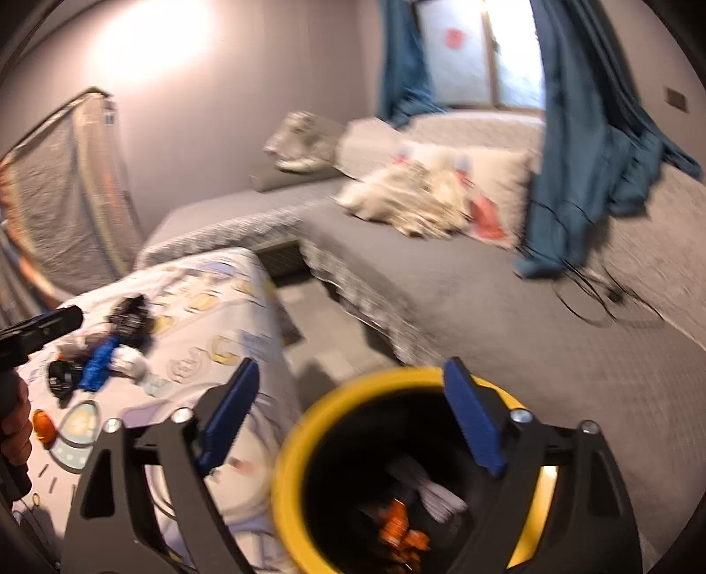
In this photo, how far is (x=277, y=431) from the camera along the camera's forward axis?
274 millimetres

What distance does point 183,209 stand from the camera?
1.79 metres

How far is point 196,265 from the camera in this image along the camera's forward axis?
20.93 inches

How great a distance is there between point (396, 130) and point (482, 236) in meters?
1.07

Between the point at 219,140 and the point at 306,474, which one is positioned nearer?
the point at 306,474

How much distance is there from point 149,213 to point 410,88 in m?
2.24

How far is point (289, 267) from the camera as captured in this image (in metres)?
1.52

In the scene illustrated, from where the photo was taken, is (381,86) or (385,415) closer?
(385,415)

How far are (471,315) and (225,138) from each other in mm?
2185

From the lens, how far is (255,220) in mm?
1308

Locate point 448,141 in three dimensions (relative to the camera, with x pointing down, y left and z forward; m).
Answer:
(-0.731, -0.478, 1.159)

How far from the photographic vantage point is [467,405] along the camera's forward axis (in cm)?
8.8

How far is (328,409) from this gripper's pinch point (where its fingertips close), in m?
0.17

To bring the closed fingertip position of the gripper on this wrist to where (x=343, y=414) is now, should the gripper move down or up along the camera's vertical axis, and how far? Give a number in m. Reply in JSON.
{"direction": "down", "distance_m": 0.100}

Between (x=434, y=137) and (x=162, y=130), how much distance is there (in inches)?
79.06

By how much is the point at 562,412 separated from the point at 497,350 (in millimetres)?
186

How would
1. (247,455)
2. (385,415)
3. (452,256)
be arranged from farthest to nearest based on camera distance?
(452,256), (385,415), (247,455)

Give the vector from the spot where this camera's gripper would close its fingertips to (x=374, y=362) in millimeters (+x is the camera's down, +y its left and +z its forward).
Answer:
(249, -80, 873)

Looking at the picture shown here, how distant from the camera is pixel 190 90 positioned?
1423 mm

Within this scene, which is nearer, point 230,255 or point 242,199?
point 230,255

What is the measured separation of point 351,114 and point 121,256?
2.23 m

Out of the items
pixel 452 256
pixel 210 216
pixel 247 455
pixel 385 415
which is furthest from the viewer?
pixel 210 216

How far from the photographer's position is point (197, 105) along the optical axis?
1521mm

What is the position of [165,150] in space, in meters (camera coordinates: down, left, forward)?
(-1.095, 1.501, 1.574)

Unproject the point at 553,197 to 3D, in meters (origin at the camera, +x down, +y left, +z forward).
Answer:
(-0.303, -0.676, 0.693)

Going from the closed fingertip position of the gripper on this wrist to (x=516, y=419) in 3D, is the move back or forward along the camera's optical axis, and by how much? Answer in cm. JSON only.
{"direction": "back", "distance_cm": 6.2}

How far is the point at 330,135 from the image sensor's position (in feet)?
6.48
